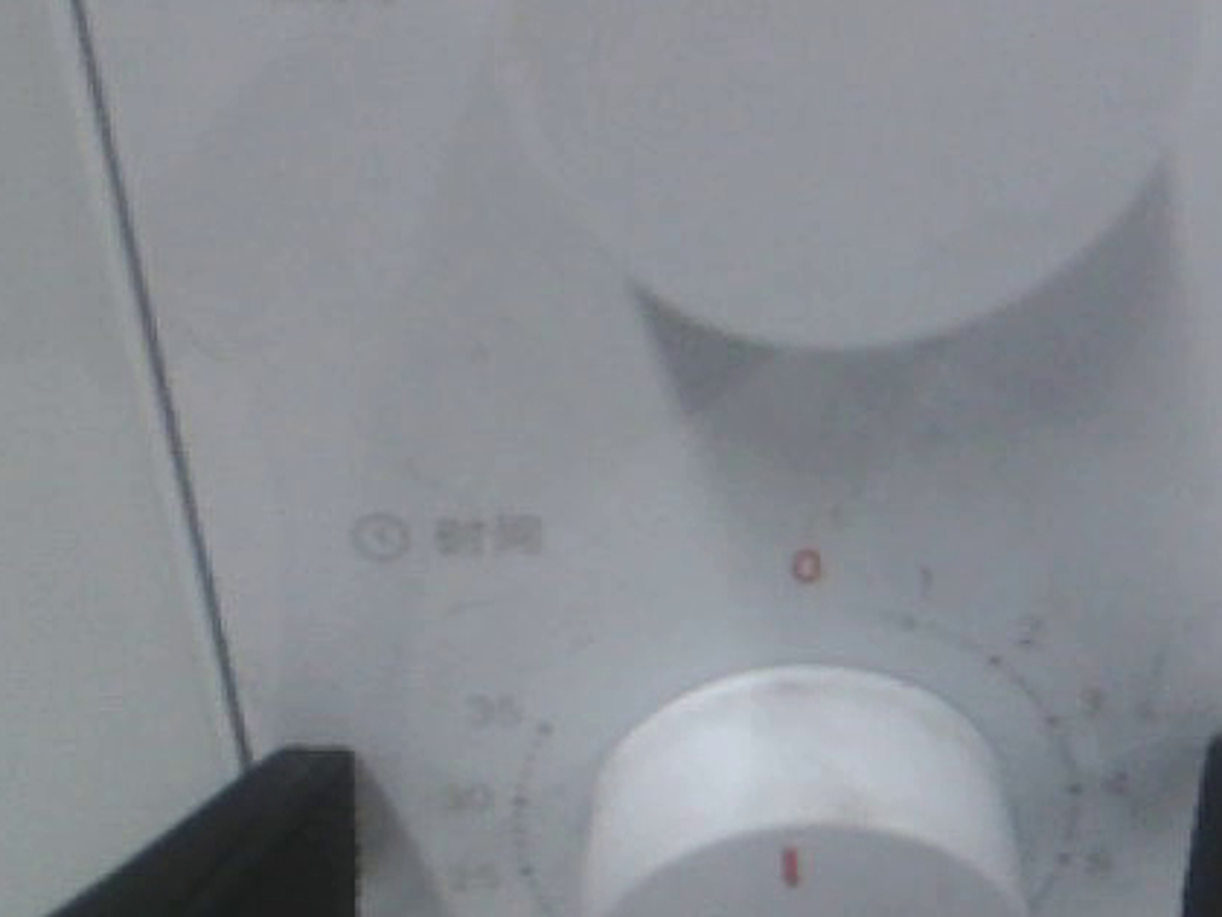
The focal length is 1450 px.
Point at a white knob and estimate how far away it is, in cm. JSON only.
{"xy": [804, 906], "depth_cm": 10.9}
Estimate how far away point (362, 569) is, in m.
0.11
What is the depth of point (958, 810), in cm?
11.1
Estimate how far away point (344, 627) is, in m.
0.12
